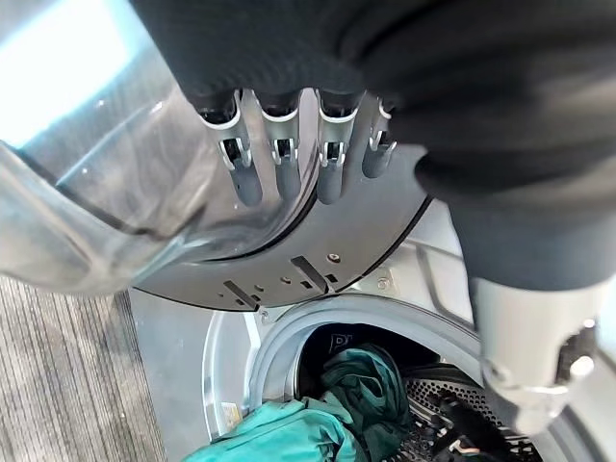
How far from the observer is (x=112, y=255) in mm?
217

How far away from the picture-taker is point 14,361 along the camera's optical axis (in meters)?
0.389

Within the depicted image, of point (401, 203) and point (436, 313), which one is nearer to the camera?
point (401, 203)

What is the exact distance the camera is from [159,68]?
0.177 metres

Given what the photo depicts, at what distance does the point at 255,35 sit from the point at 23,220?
0.210 meters

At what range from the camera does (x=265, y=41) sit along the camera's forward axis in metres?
0.061

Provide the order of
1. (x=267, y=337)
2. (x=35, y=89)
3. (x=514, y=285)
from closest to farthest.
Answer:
(x=514, y=285), (x=35, y=89), (x=267, y=337)

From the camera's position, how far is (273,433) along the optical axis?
0.378 m

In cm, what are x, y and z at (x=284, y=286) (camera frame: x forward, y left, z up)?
(26.3, 2.7, -3.4)

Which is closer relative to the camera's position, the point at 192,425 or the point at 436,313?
the point at 436,313

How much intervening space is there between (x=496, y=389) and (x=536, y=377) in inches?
0.51

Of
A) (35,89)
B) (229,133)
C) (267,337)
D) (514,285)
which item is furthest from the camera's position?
(267,337)

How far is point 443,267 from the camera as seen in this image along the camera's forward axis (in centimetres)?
24.4

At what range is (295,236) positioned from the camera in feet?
0.698

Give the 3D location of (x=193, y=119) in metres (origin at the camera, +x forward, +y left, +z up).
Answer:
(0.184, 0.074, 0.078)

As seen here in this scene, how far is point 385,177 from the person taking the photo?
17.1 cm

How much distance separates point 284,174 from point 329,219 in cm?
5.4

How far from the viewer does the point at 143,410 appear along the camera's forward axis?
0.491m

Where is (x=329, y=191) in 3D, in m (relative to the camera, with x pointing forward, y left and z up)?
(0.170, -0.008, 0.032)

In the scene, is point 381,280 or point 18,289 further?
point 18,289

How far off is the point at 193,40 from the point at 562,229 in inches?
3.15

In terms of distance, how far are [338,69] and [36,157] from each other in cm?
22.0
